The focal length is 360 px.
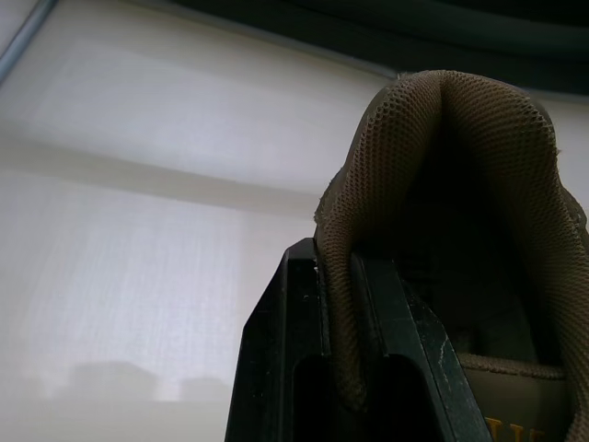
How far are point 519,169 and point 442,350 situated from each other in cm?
4.3

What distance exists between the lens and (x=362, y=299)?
71 millimetres

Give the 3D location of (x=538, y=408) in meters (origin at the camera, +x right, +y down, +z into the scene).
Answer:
(0.052, 0.040, 0.076)

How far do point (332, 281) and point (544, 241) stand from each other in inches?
2.01

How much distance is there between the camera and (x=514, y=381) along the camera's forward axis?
0.078m

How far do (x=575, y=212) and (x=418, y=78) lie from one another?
0.048 metres

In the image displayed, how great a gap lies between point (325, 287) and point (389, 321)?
0.014m

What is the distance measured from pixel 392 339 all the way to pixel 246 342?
26mm

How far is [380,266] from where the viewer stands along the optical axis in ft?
0.255

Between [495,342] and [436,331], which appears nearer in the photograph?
[436,331]

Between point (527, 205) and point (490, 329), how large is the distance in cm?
3.4

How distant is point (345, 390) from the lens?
0.213 ft

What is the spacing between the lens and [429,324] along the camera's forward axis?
0.219ft

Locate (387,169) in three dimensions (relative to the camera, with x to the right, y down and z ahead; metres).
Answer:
(0.020, -0.011, 0.079)

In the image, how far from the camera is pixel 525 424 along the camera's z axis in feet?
0.247

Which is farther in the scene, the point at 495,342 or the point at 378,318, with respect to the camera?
the point at 495,342

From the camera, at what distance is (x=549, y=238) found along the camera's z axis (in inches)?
3.20

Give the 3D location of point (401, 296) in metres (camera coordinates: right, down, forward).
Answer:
(0.021, 0.015, 0.071)

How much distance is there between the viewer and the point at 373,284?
73 mm

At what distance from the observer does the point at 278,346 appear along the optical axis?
62 mm
